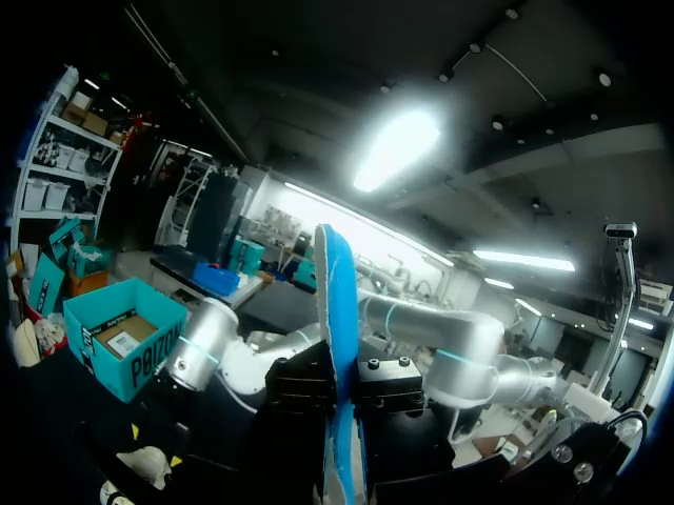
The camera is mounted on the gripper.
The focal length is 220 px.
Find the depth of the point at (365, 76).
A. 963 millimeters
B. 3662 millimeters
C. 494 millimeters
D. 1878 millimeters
D. 1878 millimeters
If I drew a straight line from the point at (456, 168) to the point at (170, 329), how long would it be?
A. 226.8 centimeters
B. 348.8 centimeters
B. 348.8 centimeters
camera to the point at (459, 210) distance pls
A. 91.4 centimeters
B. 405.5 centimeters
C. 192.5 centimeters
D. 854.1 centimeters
B. 405.5 centimeters
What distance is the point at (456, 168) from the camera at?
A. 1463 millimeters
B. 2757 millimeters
B. 2757 millimeters
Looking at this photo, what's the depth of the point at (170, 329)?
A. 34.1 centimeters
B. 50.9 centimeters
B. 50.9 centimeters
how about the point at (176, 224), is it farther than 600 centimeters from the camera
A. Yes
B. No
B. No
